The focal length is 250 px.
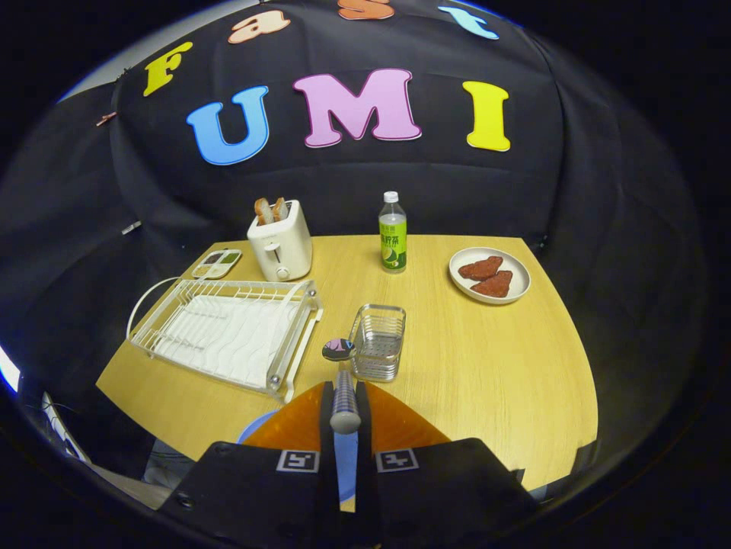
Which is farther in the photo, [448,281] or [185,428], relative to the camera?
[448,281]

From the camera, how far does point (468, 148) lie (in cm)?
65.7

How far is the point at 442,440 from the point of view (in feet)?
0.240

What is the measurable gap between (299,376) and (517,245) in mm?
707

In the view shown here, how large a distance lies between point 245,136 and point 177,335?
2.387 feet

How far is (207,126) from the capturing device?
588 millimetres

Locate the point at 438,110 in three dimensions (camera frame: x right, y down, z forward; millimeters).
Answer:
(234, -577, 578)

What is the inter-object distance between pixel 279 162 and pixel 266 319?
581mm

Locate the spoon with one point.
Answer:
(344, 381)

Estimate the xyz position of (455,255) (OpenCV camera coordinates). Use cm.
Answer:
(22.5, -5.7, 59.3)

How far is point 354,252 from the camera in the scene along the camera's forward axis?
70.5cm

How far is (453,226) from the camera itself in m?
0.851

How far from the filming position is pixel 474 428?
0.876ft

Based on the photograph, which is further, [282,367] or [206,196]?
[206,196]

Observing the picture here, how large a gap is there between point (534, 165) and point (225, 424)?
1.188 metres

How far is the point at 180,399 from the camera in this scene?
328mm

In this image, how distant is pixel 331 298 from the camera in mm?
550

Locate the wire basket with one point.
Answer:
(378, 342)

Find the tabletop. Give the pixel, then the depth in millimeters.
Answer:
(501, 366), 350 millimeters

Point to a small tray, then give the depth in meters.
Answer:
(218, 264), 0.707 meters

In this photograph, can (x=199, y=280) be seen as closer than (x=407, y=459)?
No
